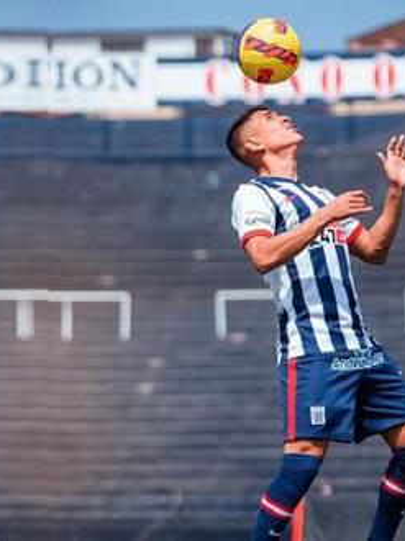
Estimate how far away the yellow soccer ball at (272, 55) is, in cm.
953.1
